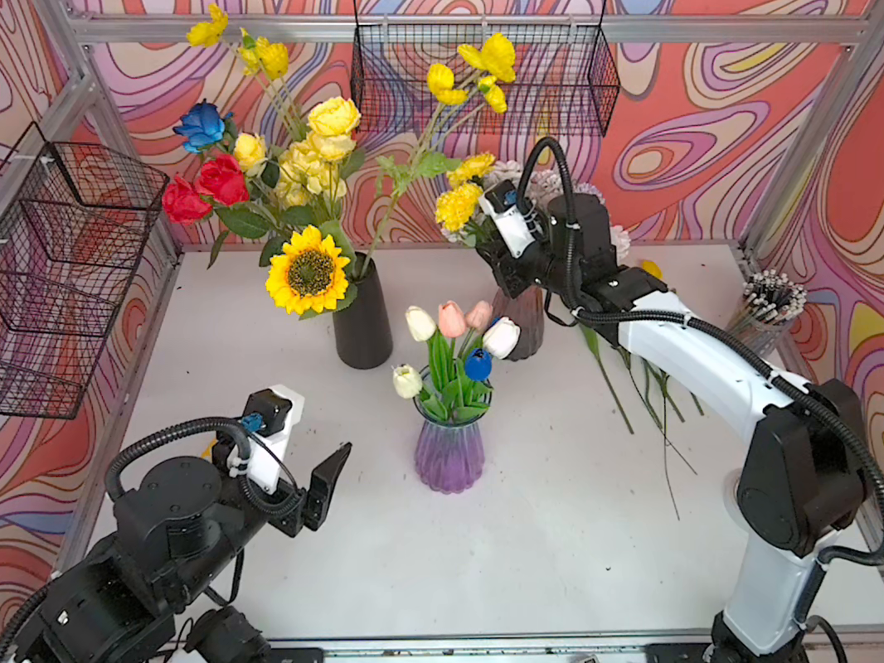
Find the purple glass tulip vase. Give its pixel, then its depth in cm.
(448, 461), 96.5 cm
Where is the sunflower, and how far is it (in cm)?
(306, 278), 66.7 cm
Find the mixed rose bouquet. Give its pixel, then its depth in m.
(241, 189), 0.695 m
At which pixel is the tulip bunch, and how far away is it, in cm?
(461, 346), 77.9 cm
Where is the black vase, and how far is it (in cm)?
(359, 342), 103.2 cm
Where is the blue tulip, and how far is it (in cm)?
(480, 362), 67.8 cm
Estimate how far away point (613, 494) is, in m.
0.903
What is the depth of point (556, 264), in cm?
72.8
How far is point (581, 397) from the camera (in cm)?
101.2
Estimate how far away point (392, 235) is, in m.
1.250
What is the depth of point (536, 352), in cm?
104.6
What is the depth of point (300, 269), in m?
0.665
